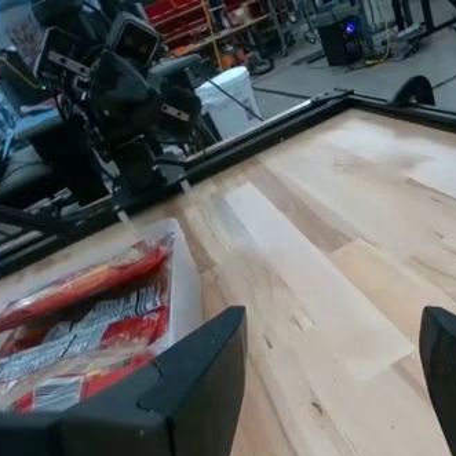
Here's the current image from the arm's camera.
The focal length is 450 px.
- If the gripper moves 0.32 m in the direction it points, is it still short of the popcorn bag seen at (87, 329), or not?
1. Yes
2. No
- 2
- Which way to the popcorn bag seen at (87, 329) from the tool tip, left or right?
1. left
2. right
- 1
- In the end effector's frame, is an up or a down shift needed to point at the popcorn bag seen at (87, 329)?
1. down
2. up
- 1
